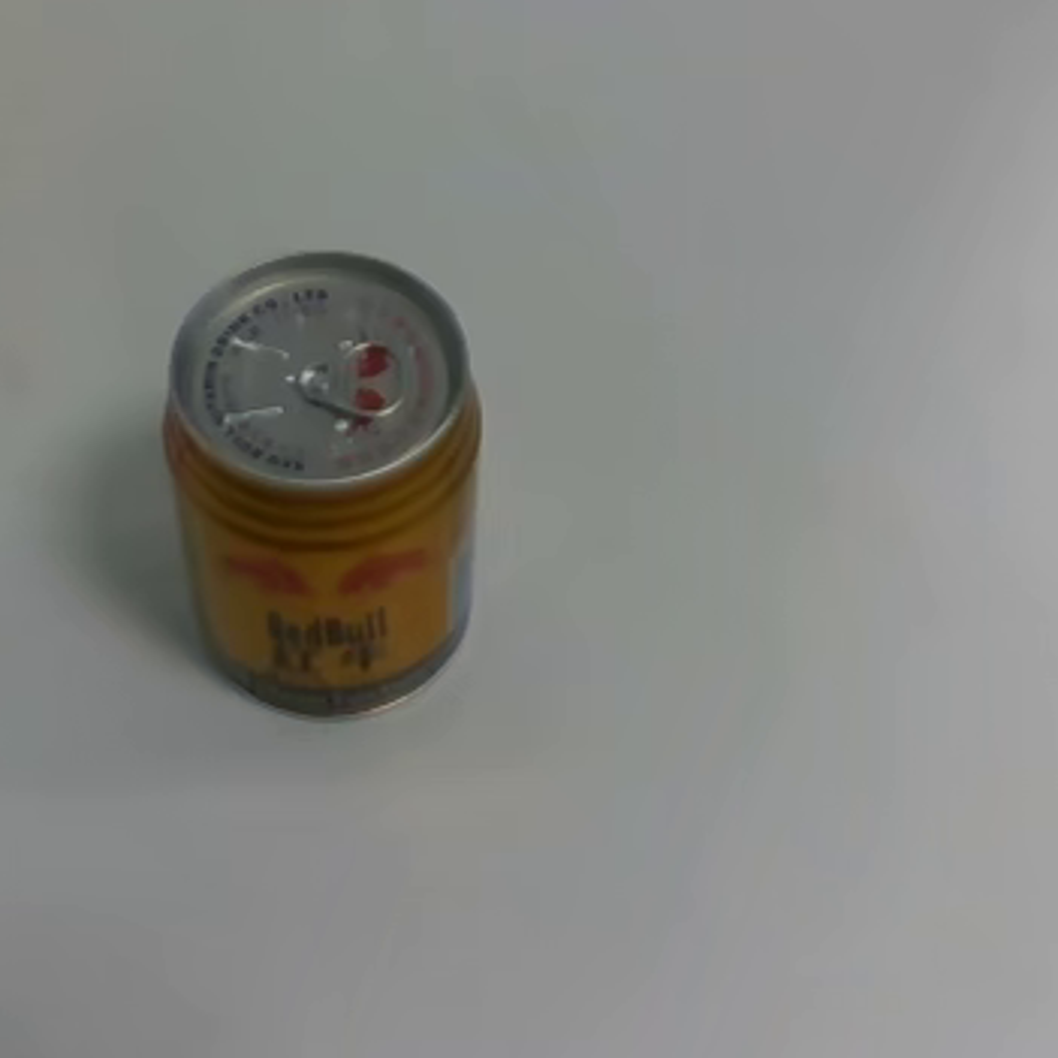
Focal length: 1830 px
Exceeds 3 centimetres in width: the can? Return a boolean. True
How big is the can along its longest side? 10.3 centimetres.
